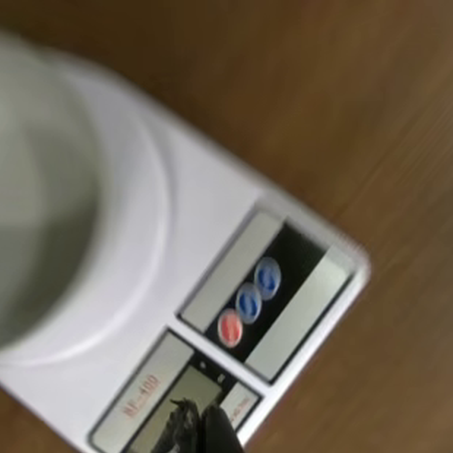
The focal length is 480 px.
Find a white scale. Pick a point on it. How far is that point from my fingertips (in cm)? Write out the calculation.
Where the fingertips would meet: pixel (204, 431), depth ≈ 9.5 cm
White scale: pixel (225, 282), depth ≈ 21.9 cm
Ahead = object depth − fingertip depth = 21.9 − 9.5 = 12.4 cm
Right of the fingertips ≈ 0.9 cm
Down from the fingertips ≈ -2.5 cm
Straight-line distance = √(ahead² + right² + down²) = √(12.4² + 0.9² + (-2.5)²) = 12.7 cm
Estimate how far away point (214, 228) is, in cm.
21.9
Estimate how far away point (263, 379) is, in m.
0.22
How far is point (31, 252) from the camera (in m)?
0.21
